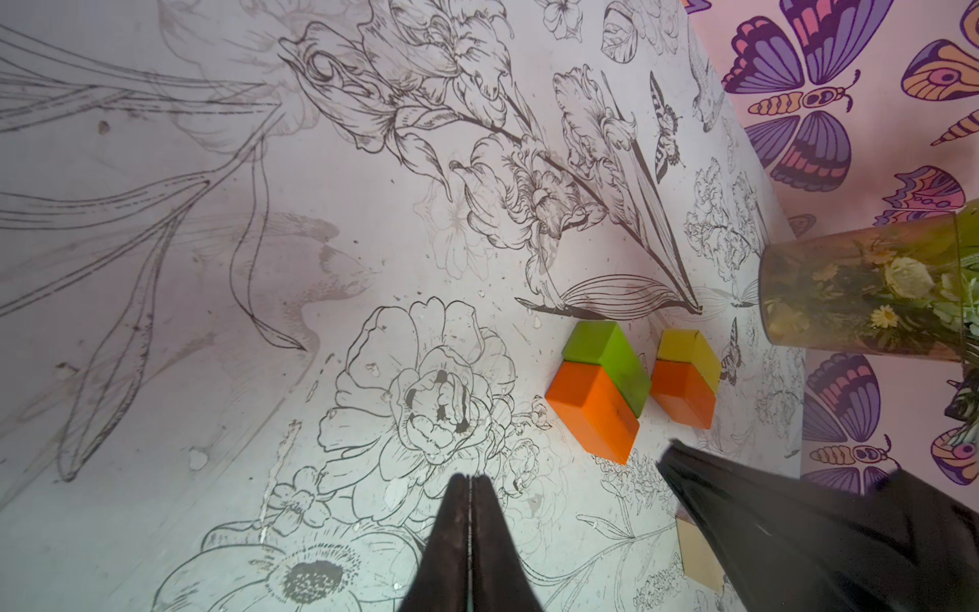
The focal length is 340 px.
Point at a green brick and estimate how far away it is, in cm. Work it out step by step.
Position in the image: (596, 345)
Opposite edges: (574, 328), (649, 388)
Apparent size = sqrt((649 - 574)^2 + (388 - 328)^2) = 96 px
Actual size: about 6.6 cm
Depth = focal length * actual size / apparent size = 340 * 6.6 / 96 = 23.4 cm
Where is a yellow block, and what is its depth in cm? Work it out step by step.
Position in the image: (685, 347)
Opposite edges: (662, 335), (721, 371)
Apparent size = sqrt((721 - 662)^2 + (371 - 335)^2) = 69 px
Actual size: about 6.5 cm
Depth = focal length * actual size / apparent size = 340 * 6.5 / 69 = 32.0 cm
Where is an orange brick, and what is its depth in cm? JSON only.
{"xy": [583, 396], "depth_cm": 20.4}
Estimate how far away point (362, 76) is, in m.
0.16
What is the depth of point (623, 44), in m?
0.29
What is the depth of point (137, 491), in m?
0.11
